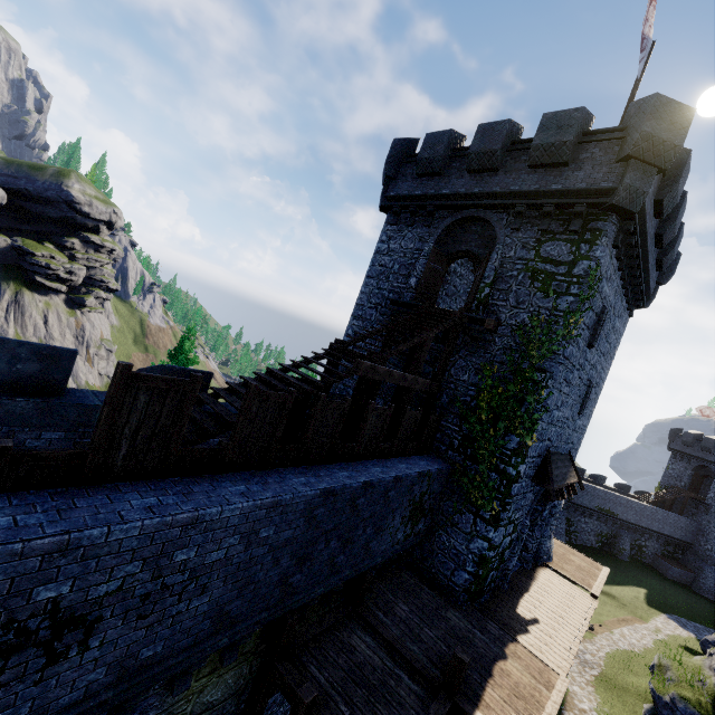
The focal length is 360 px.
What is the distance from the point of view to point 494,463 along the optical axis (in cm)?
1226

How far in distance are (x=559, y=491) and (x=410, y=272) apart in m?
11.0

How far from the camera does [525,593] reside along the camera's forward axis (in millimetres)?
14312

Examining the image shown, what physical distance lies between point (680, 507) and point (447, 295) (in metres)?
46.5

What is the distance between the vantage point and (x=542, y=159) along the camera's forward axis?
12.6 metres

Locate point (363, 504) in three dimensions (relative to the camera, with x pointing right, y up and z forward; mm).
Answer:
(150, -3586, 8727)

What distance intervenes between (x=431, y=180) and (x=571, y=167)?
18.6 feet

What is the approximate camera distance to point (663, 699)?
15695 mm

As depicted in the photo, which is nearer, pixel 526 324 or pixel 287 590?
pixel 287 590

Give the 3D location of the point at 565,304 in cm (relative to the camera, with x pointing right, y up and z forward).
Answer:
(693, 176, 1188)

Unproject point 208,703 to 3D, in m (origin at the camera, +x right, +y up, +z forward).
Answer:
(-3.02, -7.01, 7.25)

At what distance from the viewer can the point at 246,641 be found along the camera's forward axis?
23.0ft

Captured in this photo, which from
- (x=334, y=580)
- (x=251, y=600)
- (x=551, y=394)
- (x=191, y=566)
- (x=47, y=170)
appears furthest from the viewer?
(x=47, y=170)

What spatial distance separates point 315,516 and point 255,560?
143 centimetres

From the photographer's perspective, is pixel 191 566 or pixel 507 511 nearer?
pixel 191 566

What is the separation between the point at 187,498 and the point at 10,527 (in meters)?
1.93

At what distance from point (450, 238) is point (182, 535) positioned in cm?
1484

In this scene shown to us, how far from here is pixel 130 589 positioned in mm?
4586

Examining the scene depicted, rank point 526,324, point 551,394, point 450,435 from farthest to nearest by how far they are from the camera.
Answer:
1. point 450,435
2. point 526,324
3. point 551,394

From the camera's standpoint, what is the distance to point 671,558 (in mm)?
43000

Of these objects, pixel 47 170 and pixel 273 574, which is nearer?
pixel 273 574

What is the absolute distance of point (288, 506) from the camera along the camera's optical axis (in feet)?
21.5

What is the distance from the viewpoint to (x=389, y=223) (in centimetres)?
1772
